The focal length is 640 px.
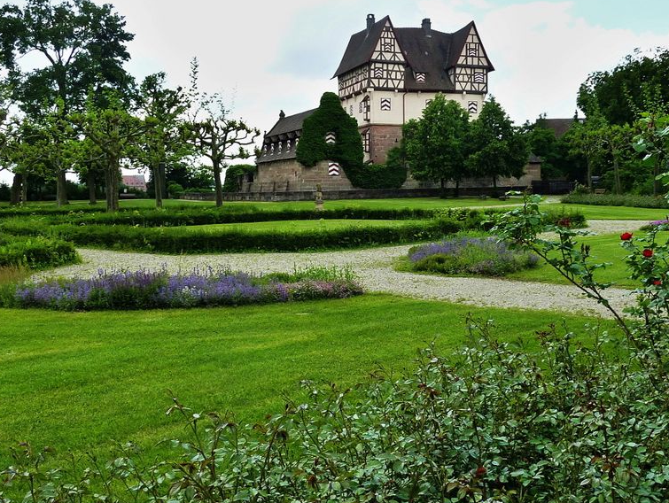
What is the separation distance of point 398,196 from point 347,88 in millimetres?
16958

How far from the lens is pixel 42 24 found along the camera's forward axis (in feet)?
150

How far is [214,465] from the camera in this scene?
99.3 inches

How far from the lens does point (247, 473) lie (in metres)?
2.60

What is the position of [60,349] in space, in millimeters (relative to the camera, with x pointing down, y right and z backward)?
(1134, -3156, -7469)

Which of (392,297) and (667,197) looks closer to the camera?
(667,197)

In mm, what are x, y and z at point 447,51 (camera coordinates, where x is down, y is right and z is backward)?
(-19239, 10881, -62075)

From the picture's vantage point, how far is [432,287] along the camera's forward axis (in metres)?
11.4

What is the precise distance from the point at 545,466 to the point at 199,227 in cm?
2162

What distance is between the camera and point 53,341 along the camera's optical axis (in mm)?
7962

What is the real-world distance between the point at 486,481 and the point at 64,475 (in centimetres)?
245

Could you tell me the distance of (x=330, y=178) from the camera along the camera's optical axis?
5196 centimetres

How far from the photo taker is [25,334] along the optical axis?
838cm

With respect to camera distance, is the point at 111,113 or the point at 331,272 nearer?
the point at 331,272

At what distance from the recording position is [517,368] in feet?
11.1

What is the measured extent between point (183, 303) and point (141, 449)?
7.58m

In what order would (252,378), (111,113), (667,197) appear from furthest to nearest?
(111,113) > (252,378) > (667,197)

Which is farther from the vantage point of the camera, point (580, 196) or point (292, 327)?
point (580, 196)

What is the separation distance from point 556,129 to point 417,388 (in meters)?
69.2

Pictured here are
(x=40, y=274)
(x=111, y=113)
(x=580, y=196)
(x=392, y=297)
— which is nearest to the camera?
(x=392, y=297)

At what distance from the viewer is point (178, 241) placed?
1834 centimetres

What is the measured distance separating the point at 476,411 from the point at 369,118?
56.1 metres

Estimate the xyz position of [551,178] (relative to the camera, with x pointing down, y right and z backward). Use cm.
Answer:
(-661, 1966, -5743)
